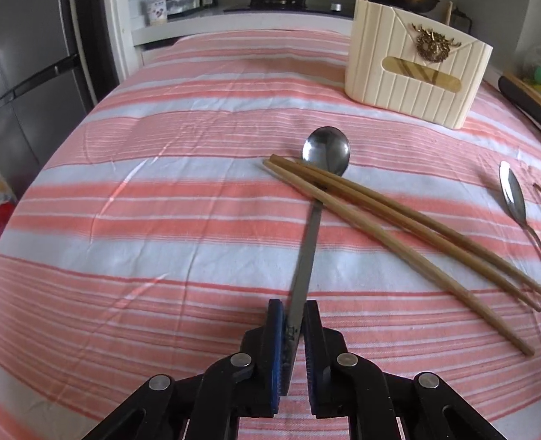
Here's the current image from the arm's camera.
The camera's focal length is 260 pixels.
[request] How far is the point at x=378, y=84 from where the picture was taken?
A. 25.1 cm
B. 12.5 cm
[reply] A. 25.1 cm
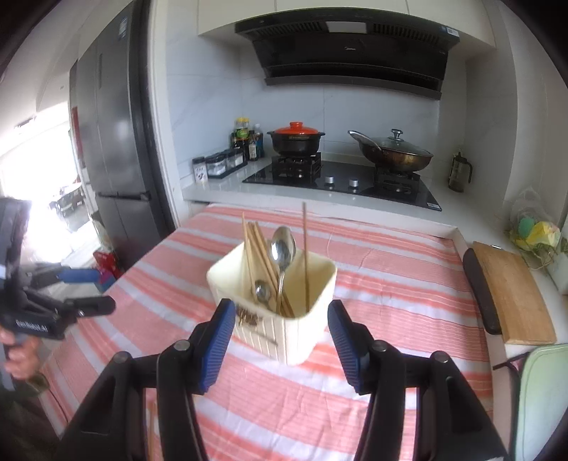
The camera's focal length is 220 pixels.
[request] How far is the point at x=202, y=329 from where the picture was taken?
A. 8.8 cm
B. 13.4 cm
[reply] A. 8.8 cm
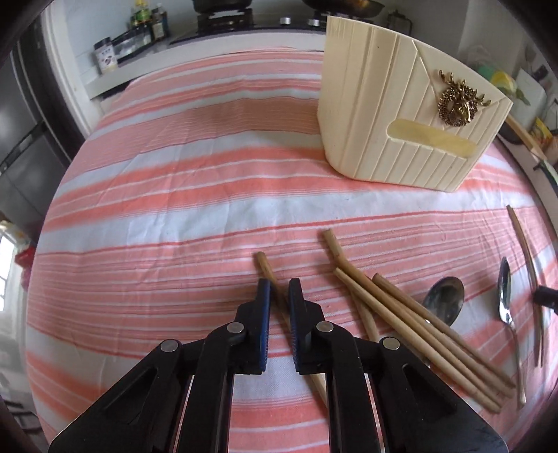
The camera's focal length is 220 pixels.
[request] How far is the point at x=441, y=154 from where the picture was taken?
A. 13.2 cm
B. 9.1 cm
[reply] A. 13.2 cm
